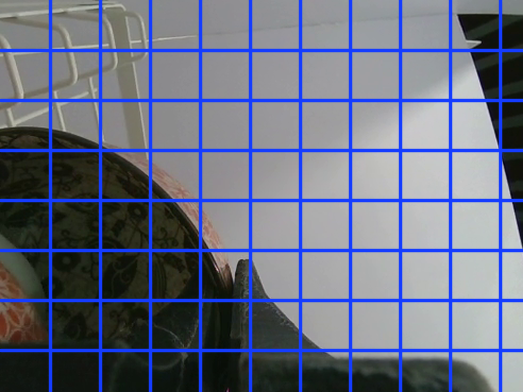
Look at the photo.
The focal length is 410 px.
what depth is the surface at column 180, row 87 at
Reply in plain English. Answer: Somewhere near 586 mm.
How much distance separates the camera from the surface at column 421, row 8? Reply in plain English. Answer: I'd say 743 mm.
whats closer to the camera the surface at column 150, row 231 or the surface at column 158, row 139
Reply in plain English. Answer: Pretty sure it's the surface at column 150, row 231.
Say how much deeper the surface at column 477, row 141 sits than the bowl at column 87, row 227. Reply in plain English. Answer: By about 674 mm.
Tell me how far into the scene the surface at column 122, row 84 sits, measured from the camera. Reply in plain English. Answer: The camera is 286 mm from the surface at column 122, row 84.
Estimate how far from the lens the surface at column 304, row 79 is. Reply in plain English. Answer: It's 672 mm away.
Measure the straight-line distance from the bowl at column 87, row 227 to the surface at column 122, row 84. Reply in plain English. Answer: The distance is about 153 mm.
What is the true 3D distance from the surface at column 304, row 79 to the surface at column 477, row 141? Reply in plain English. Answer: About 411 mm, straight-line.
